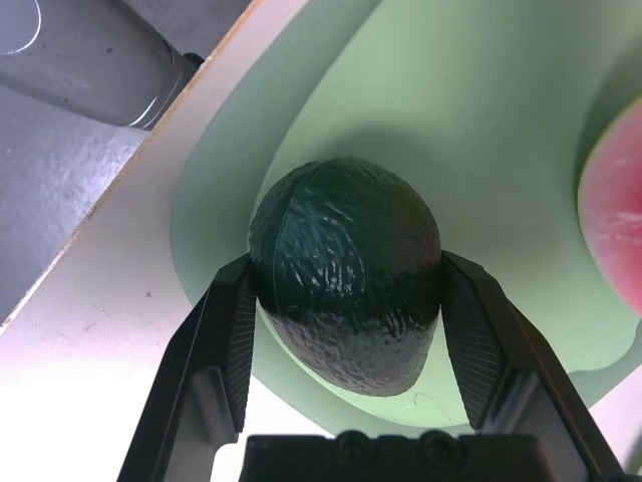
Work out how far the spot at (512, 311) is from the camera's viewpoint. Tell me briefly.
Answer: Looks like 0.090 metres.
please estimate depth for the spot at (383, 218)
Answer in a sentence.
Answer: It's about 0.101 metres away.
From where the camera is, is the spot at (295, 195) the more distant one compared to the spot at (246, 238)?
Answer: Nope
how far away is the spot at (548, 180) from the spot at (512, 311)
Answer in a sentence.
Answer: My estimate is 0.090 metres.
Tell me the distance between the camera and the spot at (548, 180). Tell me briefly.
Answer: 0.155 metres, roughly.
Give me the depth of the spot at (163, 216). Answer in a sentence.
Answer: Its depth is about 0.151 metres.
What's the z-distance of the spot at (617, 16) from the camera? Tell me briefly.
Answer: 0.141 metres, roughly.
